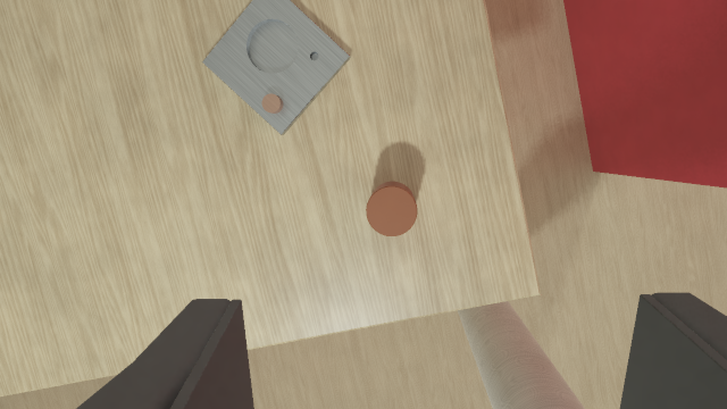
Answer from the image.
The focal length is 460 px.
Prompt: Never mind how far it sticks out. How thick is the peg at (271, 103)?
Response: 15mm

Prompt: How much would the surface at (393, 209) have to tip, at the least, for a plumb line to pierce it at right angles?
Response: 0 deg

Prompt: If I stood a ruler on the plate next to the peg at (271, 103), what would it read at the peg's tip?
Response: 9mm

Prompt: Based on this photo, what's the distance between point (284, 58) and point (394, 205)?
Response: 151mm

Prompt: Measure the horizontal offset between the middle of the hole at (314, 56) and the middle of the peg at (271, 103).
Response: 49mm

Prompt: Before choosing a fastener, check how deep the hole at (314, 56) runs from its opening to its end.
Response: 7mm

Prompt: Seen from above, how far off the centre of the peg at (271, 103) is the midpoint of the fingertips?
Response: 126mm

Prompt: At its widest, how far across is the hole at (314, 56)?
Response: 7mm

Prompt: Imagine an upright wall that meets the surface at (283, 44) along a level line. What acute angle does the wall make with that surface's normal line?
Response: 0 deg

